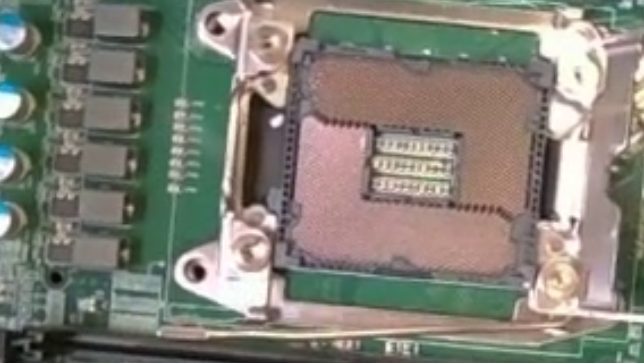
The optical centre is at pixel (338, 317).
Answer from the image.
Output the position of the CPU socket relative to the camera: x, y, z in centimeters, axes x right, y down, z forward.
(1.6, -3.4, 20.5)
